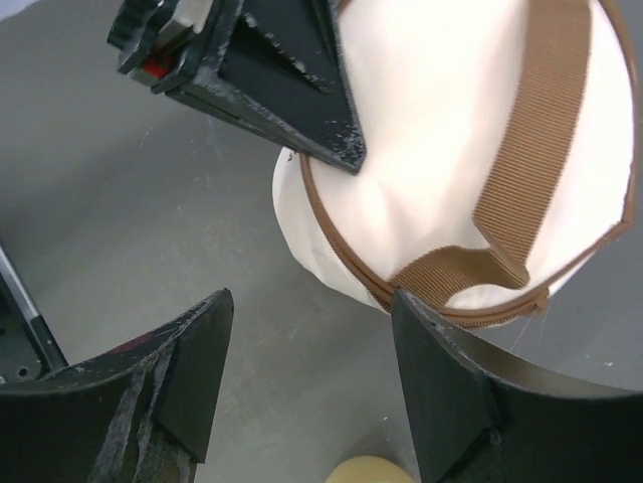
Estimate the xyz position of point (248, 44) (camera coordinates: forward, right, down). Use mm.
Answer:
(130, -24, -66)

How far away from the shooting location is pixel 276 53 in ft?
0.44

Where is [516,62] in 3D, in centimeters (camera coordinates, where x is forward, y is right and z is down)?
(16.5, 8.3, -7.7)

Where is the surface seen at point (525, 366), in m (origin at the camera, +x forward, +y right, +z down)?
(0.082, 0.043, 0.025)

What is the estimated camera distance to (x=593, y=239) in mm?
180

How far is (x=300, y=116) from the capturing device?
0.15 metres

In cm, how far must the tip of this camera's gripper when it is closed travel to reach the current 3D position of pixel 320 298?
19.9

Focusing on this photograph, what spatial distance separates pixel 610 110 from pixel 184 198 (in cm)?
32.2

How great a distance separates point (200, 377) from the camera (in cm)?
10.9

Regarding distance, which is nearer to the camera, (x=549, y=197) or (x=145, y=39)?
(x=145, y=39)

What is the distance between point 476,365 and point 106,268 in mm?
352

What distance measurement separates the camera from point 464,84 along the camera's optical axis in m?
0.17

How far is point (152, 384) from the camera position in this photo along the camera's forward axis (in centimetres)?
7.8

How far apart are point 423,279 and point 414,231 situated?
2.1 centimetres

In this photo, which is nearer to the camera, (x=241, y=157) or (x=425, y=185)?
(x=425, y=185)

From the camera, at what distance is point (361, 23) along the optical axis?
0.16 meters

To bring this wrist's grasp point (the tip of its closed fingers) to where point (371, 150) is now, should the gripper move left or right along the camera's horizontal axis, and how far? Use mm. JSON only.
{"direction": "right", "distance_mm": 25}

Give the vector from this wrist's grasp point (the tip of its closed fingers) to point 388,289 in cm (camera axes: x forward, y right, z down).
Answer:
(2.2, 3.3, -0.1)

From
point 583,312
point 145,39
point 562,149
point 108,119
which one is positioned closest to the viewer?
point 145,39

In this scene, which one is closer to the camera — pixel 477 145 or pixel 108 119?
pixel 477 145

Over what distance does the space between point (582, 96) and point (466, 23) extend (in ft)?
0.18

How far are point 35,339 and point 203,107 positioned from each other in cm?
30.1

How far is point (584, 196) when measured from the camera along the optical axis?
17.4cm

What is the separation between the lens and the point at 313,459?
315 millimetres

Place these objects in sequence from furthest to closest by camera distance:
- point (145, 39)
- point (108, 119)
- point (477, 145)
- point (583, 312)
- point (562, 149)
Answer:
point (108, 119), point (583, 312), point (477, 145), point (562, 149), point (145, 39)

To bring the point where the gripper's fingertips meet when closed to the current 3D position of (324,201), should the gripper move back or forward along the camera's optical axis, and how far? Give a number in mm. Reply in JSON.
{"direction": "forward", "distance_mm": 24}

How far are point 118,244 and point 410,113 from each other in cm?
29.7
